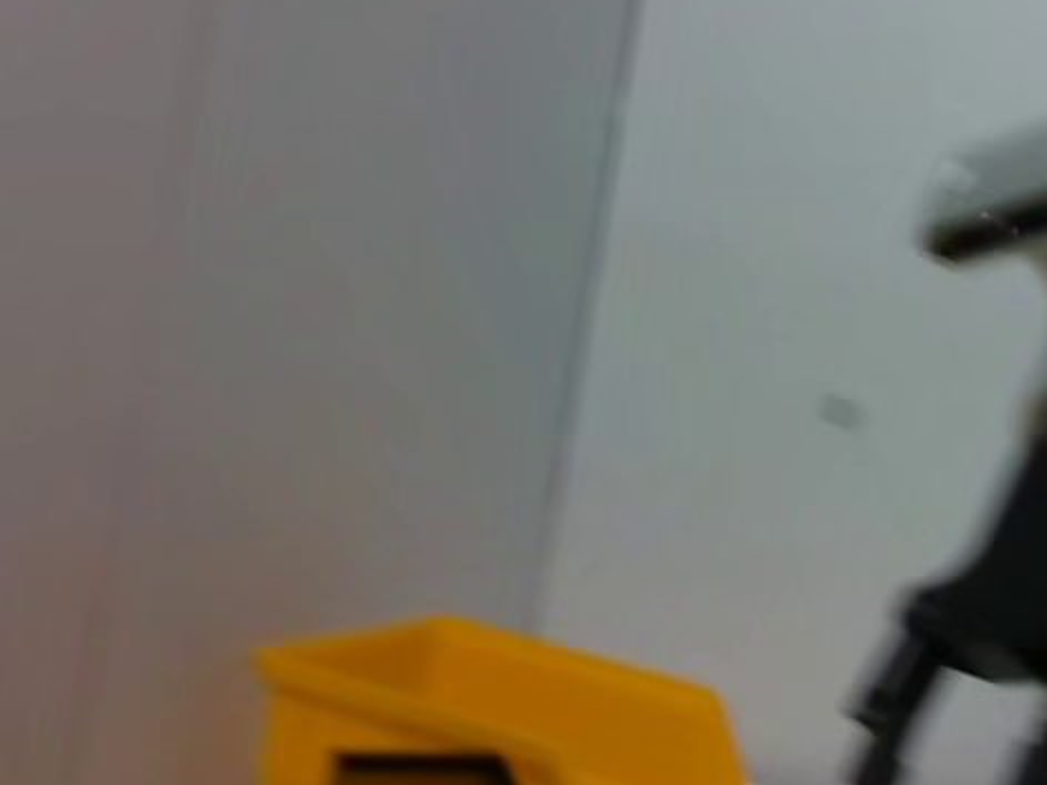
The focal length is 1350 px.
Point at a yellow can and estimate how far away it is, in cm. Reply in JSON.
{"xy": [500, 739], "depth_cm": 57.7}
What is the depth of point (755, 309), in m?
0.954
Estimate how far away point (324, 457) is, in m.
0.734
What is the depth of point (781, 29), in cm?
95.8
